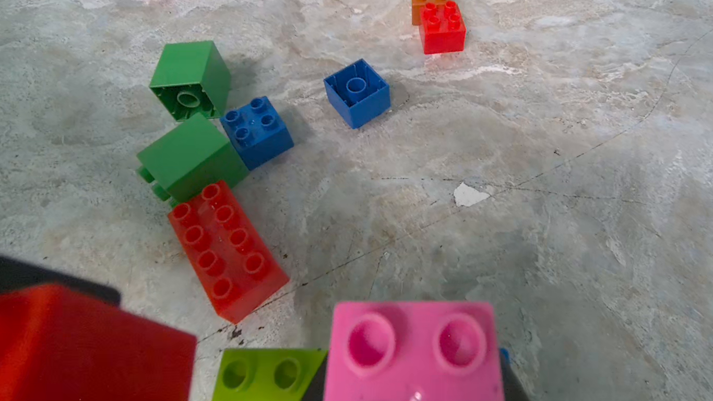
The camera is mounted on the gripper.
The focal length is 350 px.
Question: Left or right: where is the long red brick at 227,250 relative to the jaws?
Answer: Relative to my fingers, the long red brick at 227,250 is on my left.

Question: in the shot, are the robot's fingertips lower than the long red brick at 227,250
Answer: Yes.

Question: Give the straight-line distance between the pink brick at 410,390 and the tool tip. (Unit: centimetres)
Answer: The separation between the fingertips and the pink brick at 410,390 measures 3.5 centimetres.

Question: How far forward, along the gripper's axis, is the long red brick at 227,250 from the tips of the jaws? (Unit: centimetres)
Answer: The forward offset of the long red brick at 227,250 from the gripper's fingertips along the gripper's axis is 7.7 centimetres.

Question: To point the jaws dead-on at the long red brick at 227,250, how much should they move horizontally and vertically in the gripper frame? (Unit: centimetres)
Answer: The sideways and vertical offset from the gripper's axis to the long red brick at 227,250 is 9.2 centimetres left and 3.1 centimetres down.

